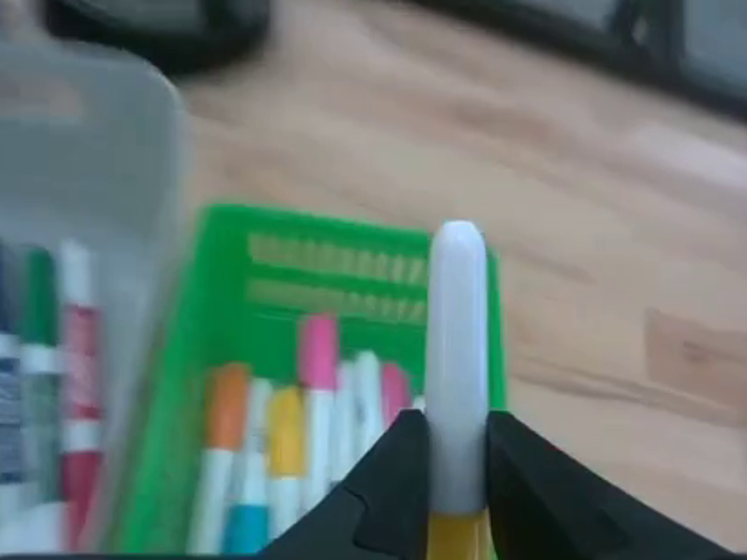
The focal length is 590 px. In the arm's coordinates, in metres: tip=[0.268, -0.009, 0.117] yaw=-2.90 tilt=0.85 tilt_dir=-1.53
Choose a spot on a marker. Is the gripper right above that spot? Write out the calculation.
Marker: at (457, 337)
Going straight down, the gripper lands at: (456, 430)
Error right in the image ~ -0.004 m
Error up in the image ~ 0.014 m
Image right, in the arm's axes = (cos(yaw), sin(yaw)) = (cos(-2.90), sin(-2.90)) = (-0.971, -0.239)
Image up, in the arm's axes = (-sin(yaw), cos(yaw)) = (0.239, -0.971)
Move = error right * image right + error up * image up = -0.004 * (-0.971, -0.239) + 0.014 * (0.239, -0.971) = (0.007, -0.013) m
New position = tip + move = (0.268, -0.009) + (0.007, -0.013) = (0.275, -0.022) m
Length of the move = sqrt(0.007**2 + (-0.013)**2) = 0.015 m
Lined up (within 0.02 m)? 0.015 < 0.02, so yes
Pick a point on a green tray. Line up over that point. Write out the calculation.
Green tray: at (317, 273)
Going straight down, the gripper lands at: (456, 430)
Error right in the image ~ -0.022 m
Error up in the image ~ 0.091 m
Image right, in the arm's axes = (cos(yaw), sin(yaw)) = (cos(-2.90), sin(-2.90)) = (-0.971, -0.239)
Image up, in the arm's axes = (-sin(yaw), cos(yaw)) = (0.239, -0.971)
Move = error right * image right + error up * image up = -0.022 * (-0.971, -0.239) + 0.091 * (0.239, -0.971) = (0.043, -0.083) m
New position = tip + move = (0.268, -0.009) + (0.043, -0.083) = (0.311, -0.092) m
Length of the move = sqrt(0.043**2 + (-0.083)**2) = 0.093 m
Lined up already (within 0.02 m)? 0.093 >= 0.02, so no
